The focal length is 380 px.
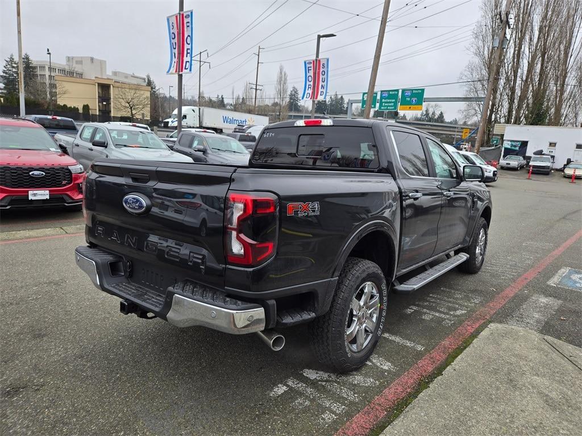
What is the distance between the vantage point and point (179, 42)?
1495cm

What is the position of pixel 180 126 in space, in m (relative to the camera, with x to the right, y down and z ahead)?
(-4.92, -4.06, 16.91)

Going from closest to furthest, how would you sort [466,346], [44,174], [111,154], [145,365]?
[145,365] → [466,346] → [44,174] → [111,154]

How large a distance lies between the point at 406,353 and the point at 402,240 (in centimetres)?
95

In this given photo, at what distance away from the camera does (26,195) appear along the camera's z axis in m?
6.41

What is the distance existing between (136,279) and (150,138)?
888cm

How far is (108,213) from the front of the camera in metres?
2.81

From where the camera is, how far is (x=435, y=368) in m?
2.96

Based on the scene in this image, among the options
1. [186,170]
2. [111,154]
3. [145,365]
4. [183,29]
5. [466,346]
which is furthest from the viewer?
[183,29]

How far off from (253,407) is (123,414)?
789 mm

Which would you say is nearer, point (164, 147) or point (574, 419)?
point (574, 419)

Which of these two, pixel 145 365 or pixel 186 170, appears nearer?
pixel 186 170

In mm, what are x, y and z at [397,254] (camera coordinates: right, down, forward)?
(930, 315, 3312)

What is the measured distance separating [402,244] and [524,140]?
3941 cm

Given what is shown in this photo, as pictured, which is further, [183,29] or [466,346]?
[183,29]

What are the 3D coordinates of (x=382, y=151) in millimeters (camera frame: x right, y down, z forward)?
(818, -599, 3404)

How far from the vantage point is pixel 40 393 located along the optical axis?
2457 mm

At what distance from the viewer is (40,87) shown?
55.1m

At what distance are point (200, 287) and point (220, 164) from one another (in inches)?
33.5

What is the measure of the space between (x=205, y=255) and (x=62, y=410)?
1301 mm

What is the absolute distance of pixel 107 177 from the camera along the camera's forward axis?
2822 millimetres

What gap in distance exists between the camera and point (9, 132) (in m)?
7.38

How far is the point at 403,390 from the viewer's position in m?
2.68
